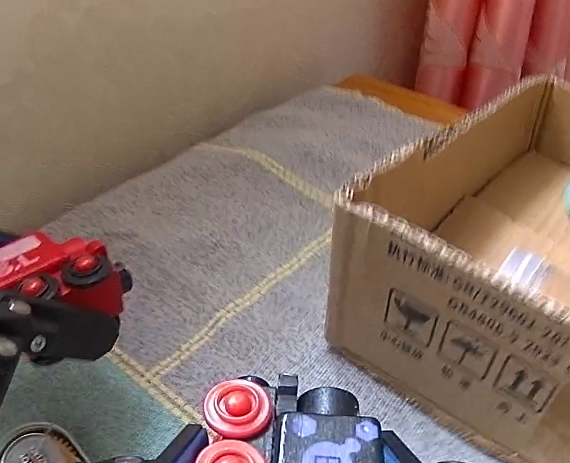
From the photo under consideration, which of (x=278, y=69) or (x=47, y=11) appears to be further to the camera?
(x=278, y=69)

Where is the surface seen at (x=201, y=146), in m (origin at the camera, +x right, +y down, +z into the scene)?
(-0.056, -0.058, 0.355)

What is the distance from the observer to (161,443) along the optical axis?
187 millimetres

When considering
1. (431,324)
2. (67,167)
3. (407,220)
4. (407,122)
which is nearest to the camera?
(431,324)

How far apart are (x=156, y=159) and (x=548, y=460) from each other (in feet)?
1.01

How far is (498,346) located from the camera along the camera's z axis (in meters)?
0.16

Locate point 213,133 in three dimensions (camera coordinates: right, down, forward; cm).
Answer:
(-5.4, -7.6, 40.1)

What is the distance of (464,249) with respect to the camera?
0.853 ft

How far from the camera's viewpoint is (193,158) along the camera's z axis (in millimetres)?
338

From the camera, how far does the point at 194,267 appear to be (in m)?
0.26

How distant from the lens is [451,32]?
510 mm

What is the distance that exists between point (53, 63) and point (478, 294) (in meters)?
0.27

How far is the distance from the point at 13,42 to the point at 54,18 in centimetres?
2.8

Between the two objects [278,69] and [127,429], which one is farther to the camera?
[278,69]

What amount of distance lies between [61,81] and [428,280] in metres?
0.25

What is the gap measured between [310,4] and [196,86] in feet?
0.44

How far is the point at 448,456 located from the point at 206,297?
132 mm

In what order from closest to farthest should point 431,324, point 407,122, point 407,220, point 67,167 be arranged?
1. point 431,324
2. point 407,220
3. point 67,167
4. point 407,122

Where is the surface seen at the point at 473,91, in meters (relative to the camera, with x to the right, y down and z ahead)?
(0.199, -0.156, 0.535)

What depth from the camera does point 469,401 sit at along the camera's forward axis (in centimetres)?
18.4

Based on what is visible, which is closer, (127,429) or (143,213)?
(127,429)

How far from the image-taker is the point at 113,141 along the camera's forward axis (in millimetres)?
340

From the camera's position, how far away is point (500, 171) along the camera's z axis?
0.33 meters
